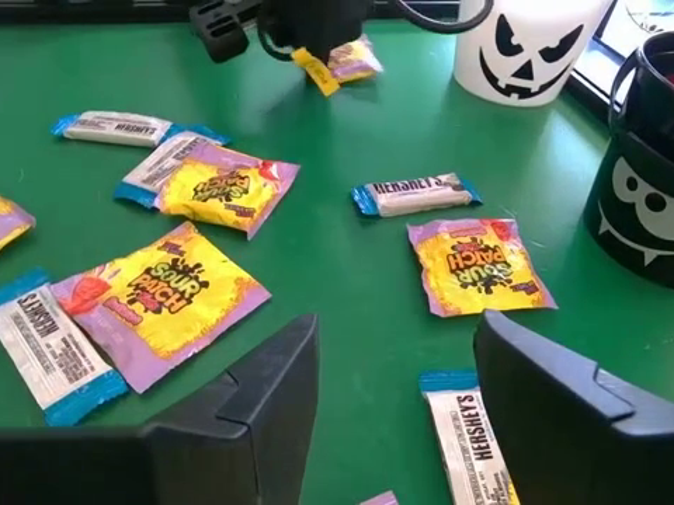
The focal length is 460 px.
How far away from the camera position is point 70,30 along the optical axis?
1.626ft

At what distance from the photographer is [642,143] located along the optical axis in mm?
248

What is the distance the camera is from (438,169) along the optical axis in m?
0.361

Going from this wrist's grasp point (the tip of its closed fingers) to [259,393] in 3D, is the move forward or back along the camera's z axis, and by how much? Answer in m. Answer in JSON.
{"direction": "back", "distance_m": 0.042}

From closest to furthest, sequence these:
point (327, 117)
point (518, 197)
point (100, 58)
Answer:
1. point (518, 197)
2. point (327, 117)
3. point (100, 58)

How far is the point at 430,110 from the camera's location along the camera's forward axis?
427mm

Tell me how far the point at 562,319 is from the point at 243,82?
1.140ft

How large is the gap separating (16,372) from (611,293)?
33.2 centimetres

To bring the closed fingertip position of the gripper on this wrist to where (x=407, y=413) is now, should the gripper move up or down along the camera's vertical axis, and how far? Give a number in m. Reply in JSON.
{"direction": "down", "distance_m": 0.059}

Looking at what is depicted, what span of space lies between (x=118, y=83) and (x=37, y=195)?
161mm

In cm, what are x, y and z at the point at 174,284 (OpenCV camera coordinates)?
(-8.9, 1.8, 25.7)

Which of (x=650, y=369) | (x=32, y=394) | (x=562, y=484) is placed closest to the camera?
(x=562, y=484)

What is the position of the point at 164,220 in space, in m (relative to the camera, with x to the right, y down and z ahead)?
(-0.111, -0.020, 0.301)

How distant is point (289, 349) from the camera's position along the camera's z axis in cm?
8.2

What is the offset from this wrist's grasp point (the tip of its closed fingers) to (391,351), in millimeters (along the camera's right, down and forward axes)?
(13, 34, 134)

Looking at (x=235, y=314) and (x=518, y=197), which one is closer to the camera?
(x=235, y=314)

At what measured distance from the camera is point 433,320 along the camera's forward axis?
0.847 ft

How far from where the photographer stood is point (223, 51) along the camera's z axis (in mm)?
362

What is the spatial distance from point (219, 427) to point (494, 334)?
57 mm

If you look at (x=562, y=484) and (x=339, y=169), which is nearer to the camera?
(x=562, y=484)

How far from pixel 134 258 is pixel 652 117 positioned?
30.3cm

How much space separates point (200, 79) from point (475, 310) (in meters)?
0.339

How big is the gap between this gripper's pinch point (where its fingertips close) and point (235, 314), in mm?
160

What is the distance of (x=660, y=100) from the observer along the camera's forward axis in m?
0.235

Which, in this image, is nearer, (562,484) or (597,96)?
(562,484)

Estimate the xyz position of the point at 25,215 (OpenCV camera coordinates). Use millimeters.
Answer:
(-189, -23, 286)

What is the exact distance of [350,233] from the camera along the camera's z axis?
1.000 feet
